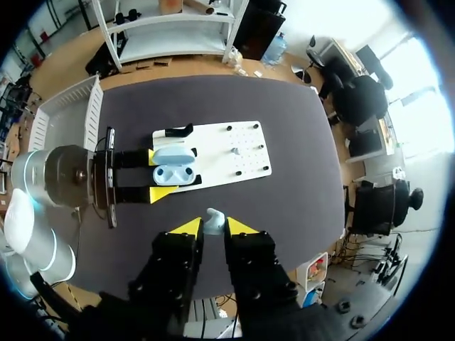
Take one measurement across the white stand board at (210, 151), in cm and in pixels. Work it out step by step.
Actual span ≈ 15.7 cm
Edge pixels: (206, 125), (217, 185)
Span in the image = √((217 − 206)² + (185 − 125)²) = 61 px
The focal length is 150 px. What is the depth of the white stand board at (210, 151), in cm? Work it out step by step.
Distance = focal length × actual span / span in the image = 150 × 15.7 / 61 = 38.6 cm
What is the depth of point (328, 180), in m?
0.45
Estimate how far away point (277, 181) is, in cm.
40.4
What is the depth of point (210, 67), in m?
1.31
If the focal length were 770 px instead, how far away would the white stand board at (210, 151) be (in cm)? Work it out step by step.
Distance = focal length × actual span / span in the image = 770 × 15.7 / 61 = 198.2 cm
